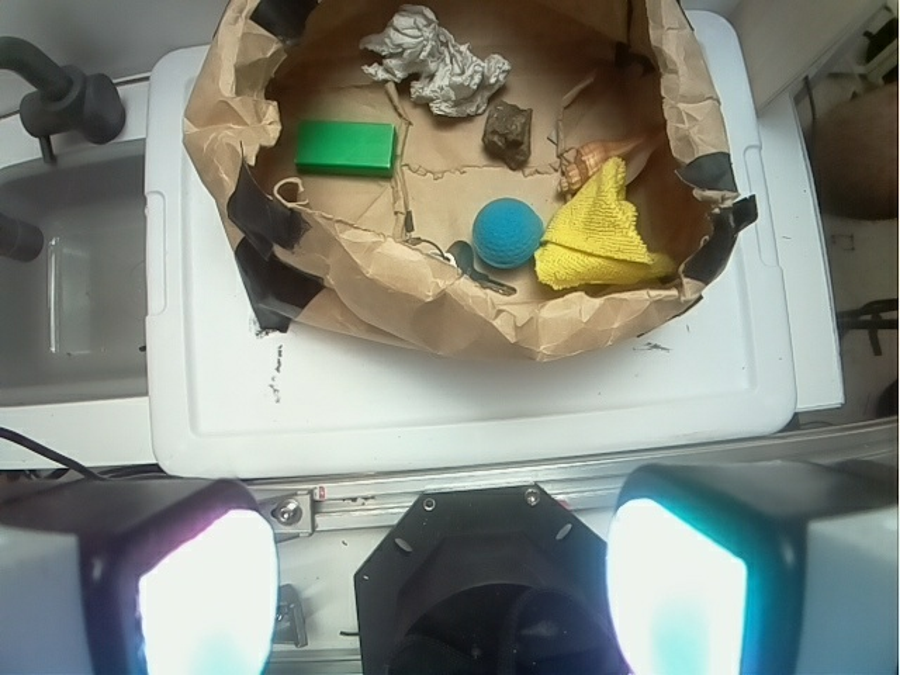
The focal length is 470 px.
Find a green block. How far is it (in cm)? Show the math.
Pixel: (346, 148)
Edge pixels: (297, 146), (397, 151)
Apparent span = √((397 − 297)² + (151 − 146)²) = 100 px
Actual span ≈ 6.5 cm
Depth = focal length × actual span / apparent span = 470 × 6.5 / 100 = 30.6 cm
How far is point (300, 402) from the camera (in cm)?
29.7
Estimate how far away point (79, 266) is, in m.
0.400
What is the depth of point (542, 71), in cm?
30.2
